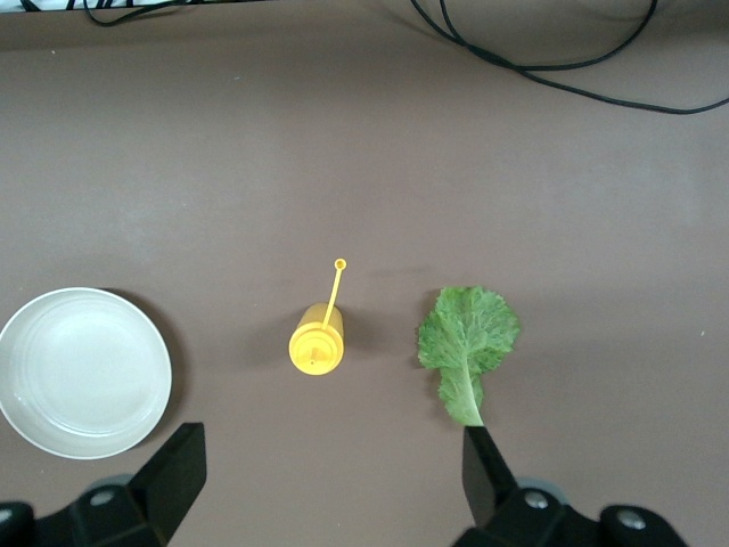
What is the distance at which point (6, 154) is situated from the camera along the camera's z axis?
0.50 meters

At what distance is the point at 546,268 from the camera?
53.3 cm

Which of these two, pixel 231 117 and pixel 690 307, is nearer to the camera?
pixel 231 117

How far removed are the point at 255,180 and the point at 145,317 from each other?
198 millimetres

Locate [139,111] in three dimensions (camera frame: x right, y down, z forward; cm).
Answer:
(-26.1, -18.8, 50.0)

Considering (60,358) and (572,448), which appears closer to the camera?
(60,358)

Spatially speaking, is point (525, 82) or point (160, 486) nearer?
point (160, 486)

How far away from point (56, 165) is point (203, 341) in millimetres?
261

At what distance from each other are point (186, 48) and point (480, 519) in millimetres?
551

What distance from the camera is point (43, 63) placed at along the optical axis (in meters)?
0.49

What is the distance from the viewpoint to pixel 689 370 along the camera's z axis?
54.9cm

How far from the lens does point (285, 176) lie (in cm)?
51.2

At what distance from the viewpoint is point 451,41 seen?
50.9 centimetres

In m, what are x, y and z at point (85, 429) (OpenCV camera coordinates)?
(-0.333, 0.181, 0.517)

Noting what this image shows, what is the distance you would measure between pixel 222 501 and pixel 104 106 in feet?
1.60

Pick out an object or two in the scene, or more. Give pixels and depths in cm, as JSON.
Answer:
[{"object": "yellow squeeze bottle", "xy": [317, 345], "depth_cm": 37.5}, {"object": "off-white plate", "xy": [82, 370], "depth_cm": 51.4}, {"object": "green lettuce leaf", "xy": [467, 336], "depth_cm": 51.3}]

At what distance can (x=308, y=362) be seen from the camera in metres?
0.37

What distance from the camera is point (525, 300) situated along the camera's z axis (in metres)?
0.54
